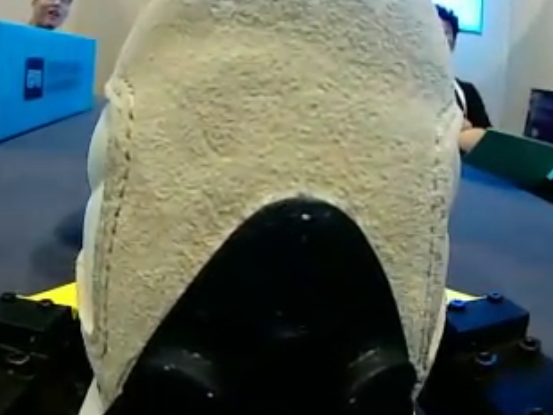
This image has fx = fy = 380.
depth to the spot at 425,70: 0.067 metres.
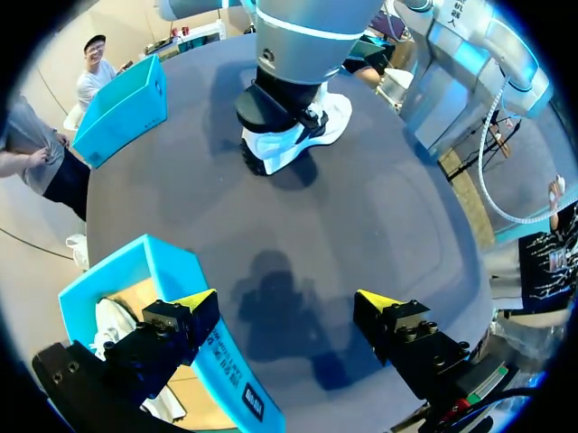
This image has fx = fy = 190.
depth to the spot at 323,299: 0.296 metres.
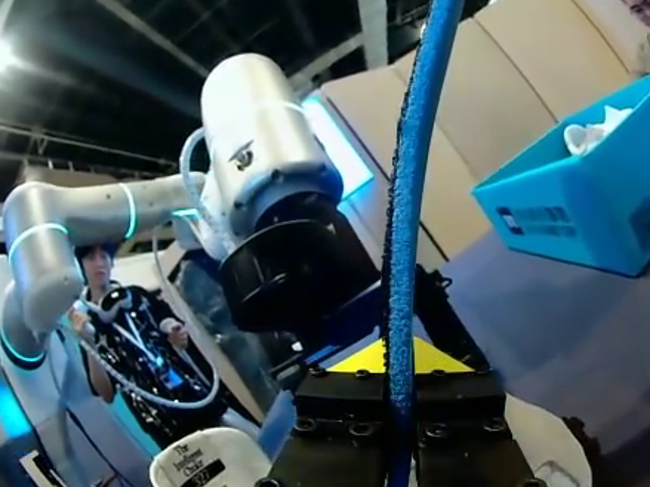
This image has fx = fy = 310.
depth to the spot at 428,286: 0.171 metres.
